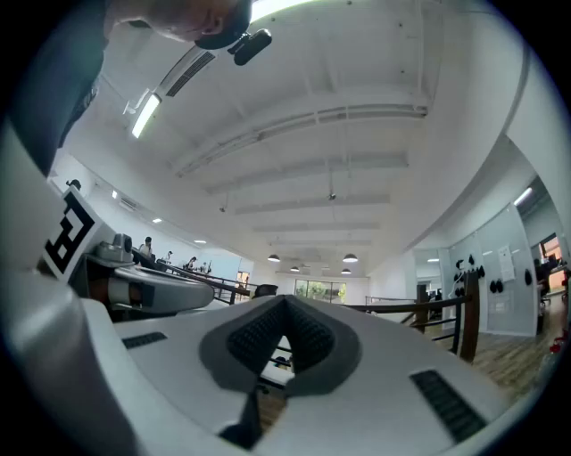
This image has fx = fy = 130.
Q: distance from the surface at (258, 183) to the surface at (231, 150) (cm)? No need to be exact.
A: Approximately 118 cm.
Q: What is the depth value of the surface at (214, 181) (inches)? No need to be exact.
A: Approximately 145 in.
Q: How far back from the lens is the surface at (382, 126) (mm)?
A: Approximately 1748 mm.
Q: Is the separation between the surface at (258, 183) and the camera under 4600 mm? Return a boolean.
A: True
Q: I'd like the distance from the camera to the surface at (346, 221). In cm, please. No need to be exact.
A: Approximately 483 cm.
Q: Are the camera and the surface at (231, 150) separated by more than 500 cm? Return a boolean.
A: False
